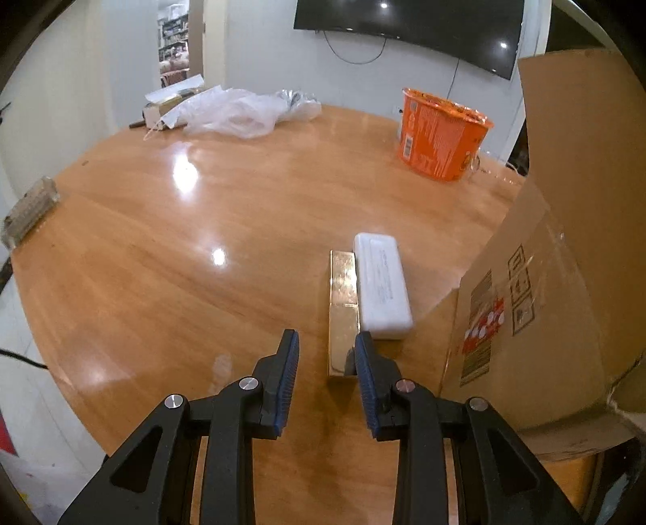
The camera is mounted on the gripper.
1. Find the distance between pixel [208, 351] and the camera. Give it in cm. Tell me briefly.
Seen from the camera, pixel [208, 351] lies at a depth of 13.6 cm.
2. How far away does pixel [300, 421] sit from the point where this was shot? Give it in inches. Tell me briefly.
The z-distance from the camera to pixel [300, 421] is 4.6 in.
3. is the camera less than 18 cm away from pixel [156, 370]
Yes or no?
yes
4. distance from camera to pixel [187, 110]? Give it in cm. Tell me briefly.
Pixel [187, 110] is at a depth of 29.3 cm.
